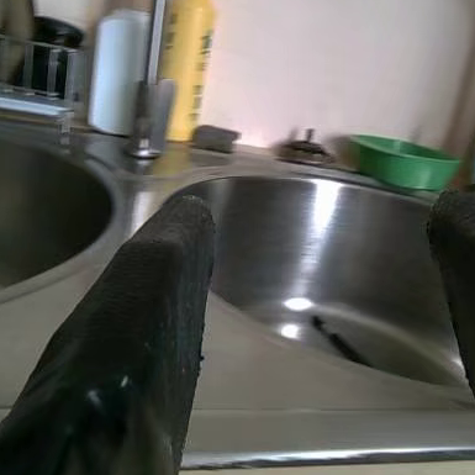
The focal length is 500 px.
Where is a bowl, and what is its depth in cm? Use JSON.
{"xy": [402, 164], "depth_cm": 58.1}
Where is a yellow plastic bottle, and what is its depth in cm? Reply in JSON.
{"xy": [191, 17], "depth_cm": 55.1}
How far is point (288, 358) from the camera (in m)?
0.217
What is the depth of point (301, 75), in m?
0.645
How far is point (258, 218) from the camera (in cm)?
54.2
